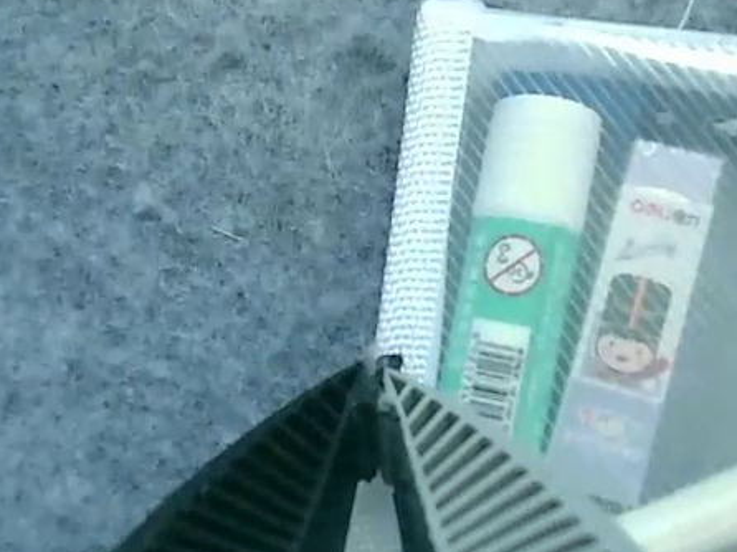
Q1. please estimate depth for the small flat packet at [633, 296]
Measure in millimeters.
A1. The small flat packet at [633, 296] sits about 130 mm away.

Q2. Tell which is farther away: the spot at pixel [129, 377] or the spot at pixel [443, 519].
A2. The spot at pixel [129, 377] is further.

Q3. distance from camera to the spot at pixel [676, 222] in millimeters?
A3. Roughly 130 mm from the viewpoint.

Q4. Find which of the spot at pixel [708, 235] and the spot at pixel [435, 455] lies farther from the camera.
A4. The spot at pixel [708, 235] sits farther back.

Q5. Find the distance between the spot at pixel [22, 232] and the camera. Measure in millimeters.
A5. It's 148 mm away.

